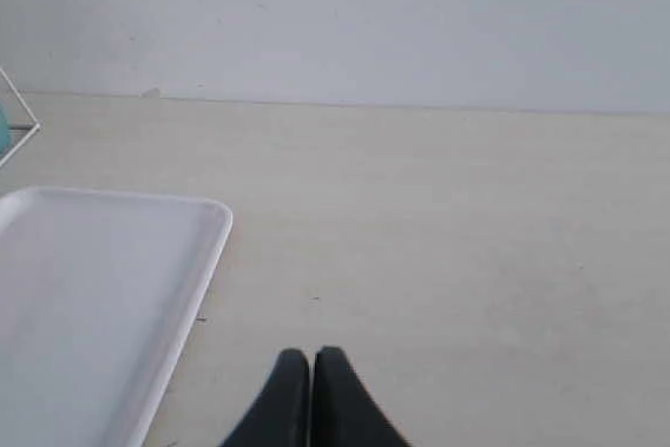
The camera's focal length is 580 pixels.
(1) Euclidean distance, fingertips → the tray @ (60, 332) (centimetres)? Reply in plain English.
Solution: The tray @ (60, 332) is located 29.8 cm from the end effector's fingertips.
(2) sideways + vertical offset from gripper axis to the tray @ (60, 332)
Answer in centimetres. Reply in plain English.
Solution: The sideways and vertical offset from the gripper's axis to the tray @ (60, 332) is 15.8 cm to the left and 11.4 cm down.
